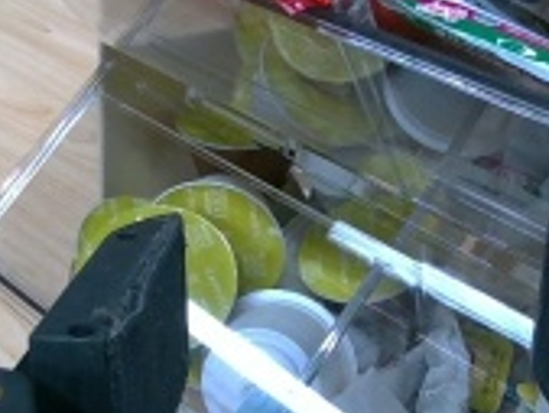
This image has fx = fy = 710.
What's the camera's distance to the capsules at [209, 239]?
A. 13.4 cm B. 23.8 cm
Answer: B.
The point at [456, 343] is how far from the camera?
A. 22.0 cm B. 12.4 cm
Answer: A.
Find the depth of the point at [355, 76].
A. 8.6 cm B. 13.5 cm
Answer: B.
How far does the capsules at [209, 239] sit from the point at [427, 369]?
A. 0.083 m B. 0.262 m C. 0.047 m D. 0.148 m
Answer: A.
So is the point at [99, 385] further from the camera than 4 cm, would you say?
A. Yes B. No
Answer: A.
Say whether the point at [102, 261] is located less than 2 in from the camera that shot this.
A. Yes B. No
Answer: B.
